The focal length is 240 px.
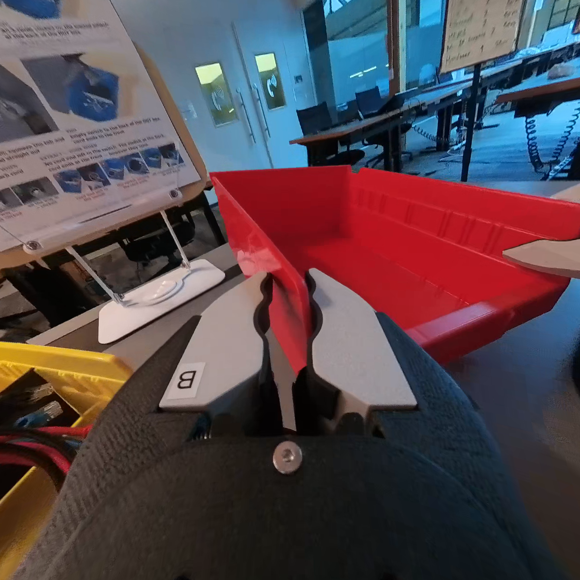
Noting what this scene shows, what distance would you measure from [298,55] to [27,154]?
598.6cm

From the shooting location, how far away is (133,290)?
51.0 centimetres

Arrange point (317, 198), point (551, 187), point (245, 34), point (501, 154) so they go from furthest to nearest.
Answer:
1. point (245, 34)
2. point (501, 154)
3. point (551, 187)
4. point (317, 198)

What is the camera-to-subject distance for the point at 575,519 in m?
0.126

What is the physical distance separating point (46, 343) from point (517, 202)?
2.205 feet

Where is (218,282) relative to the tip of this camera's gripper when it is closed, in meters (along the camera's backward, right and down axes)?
(-0.302, -0.130, -0.004)

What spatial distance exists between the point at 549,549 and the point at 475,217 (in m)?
0.216

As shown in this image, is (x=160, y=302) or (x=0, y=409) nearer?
(x=0, y=409)

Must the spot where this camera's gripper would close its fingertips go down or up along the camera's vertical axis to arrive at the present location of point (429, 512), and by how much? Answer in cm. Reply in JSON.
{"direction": "down", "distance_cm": 4.8}

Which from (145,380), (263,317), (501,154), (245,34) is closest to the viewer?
(145,380)

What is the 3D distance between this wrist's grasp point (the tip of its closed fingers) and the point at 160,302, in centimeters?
37.6

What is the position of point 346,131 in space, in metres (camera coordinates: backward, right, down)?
(-1.995, 0.459, -1.297)

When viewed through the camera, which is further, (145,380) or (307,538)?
(145,380)

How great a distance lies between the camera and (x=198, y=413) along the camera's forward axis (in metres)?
0.062

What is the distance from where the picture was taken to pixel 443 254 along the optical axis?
247 mm

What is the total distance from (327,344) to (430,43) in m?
6.611

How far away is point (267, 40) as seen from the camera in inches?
163.78

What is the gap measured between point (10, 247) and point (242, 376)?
429 mm

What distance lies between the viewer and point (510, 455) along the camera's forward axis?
0.503 ft

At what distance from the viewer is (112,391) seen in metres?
0.199

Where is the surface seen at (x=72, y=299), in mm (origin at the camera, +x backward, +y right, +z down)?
(-1640, -1467, 64)

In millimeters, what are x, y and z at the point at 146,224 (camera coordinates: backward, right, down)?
(-1566, -922, -421)

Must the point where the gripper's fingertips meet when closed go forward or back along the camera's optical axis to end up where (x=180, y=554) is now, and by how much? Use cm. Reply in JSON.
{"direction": "back", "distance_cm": 10.5}

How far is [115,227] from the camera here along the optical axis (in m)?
0.371

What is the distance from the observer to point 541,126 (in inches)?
120.12

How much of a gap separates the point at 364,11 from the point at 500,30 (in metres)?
5.183

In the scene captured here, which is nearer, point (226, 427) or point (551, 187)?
point (226, 427)
